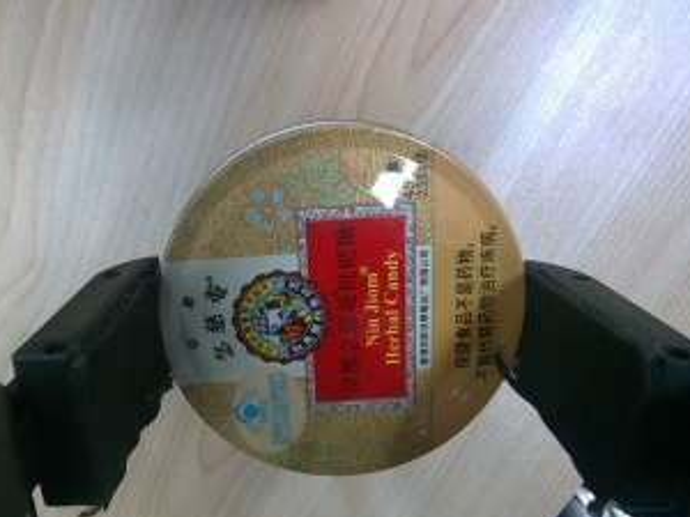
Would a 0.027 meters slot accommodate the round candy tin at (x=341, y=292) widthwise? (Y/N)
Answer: N
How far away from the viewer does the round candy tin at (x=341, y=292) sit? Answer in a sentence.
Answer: The estimated depth of the round candy tin at (x=341, y=292) from the camera is 89 millimeters.
